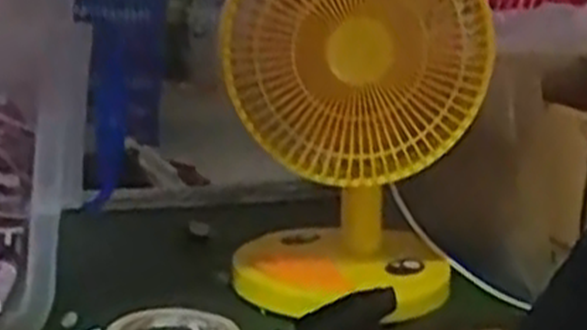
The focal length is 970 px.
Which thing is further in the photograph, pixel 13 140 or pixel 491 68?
pixel 13 140

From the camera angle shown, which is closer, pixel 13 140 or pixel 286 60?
pixel 286 60

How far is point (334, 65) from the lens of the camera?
2.567 feet

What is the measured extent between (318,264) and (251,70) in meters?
0.219

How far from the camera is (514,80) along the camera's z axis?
0.784 metres

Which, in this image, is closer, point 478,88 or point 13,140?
point 478,88

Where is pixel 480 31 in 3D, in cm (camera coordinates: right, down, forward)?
(15.2, -10.9, 78.6)

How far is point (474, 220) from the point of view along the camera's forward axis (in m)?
0.914

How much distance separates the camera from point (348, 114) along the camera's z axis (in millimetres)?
798

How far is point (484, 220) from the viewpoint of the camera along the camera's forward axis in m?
0.902

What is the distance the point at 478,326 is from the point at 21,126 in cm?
43.9

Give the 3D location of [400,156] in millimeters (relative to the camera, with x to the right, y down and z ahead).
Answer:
(88, -7, 790)

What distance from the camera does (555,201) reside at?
81.1 cm

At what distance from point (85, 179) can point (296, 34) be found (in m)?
0.194

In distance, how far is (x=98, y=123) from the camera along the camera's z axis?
0.715 meters

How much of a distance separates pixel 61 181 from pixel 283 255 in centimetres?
25.8

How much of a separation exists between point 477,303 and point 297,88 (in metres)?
0.244

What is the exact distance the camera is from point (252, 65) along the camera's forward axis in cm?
74.7

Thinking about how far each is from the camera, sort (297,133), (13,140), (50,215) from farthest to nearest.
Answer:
(13,140), (297,133), (50,215)

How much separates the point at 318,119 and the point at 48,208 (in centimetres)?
22.1

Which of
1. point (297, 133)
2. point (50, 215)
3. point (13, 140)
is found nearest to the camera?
point (50, 215)

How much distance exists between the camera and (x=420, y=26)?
77.7cm

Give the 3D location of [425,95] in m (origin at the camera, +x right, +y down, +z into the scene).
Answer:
(0.107, -0.056, 0.785)
